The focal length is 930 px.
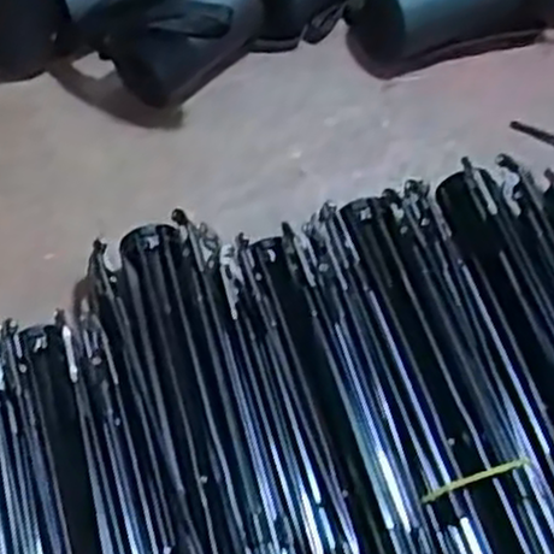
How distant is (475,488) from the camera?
0.28m

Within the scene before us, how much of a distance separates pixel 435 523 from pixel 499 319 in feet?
0.24

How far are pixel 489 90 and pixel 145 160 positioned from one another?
0.15 m

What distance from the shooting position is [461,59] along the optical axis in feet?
1.32

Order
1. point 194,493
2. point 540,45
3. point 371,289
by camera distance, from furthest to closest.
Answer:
point 540,45, point 371,289, point 194,493

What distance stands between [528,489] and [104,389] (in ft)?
0.44

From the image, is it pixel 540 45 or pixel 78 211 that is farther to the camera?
pixel 540 45

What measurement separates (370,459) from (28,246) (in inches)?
5.94

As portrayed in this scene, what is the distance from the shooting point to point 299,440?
0.961 feet

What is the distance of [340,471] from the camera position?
0.941 ft

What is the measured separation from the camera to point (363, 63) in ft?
1.28

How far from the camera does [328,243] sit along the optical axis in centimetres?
32.3

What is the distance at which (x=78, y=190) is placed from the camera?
360mm

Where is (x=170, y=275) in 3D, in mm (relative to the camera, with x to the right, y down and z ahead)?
(-37, -1, 319)

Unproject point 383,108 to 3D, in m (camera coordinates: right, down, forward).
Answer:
(0.044, -0.070, 0.388)

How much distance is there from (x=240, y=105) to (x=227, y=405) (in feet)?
0.47

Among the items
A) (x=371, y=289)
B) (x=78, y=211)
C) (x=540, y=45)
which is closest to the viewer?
(x=371, y=289)

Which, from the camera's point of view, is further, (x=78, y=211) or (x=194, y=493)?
(x=78, y=211)

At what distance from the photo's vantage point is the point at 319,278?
1.027 feet

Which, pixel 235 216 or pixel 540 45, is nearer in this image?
pixel 235 216

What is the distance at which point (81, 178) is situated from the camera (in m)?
0.36

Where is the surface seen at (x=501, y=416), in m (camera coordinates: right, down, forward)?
(0.071, 0.044, 0.296)

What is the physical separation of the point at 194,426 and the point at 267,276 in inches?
2.23
